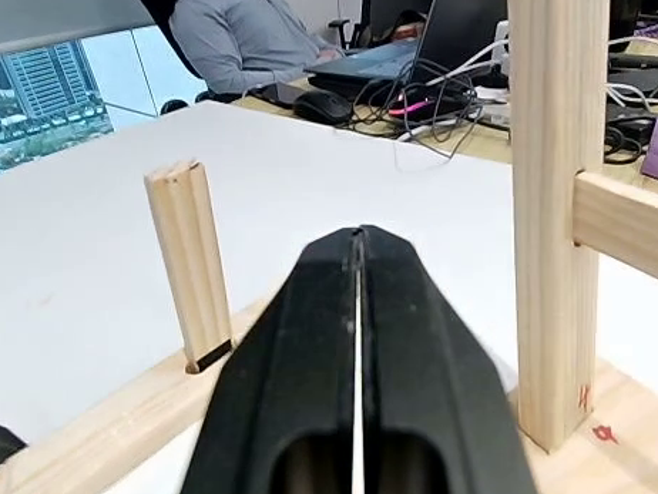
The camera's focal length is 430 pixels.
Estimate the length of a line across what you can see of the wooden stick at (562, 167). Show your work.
Actual span ≈ 3.2 cm
Edges: (514, 167), (600, 167)
Apparent span = 600 − 514 = 86 px
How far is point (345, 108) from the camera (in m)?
0.657
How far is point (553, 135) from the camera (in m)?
0.148
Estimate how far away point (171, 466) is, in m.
0.226
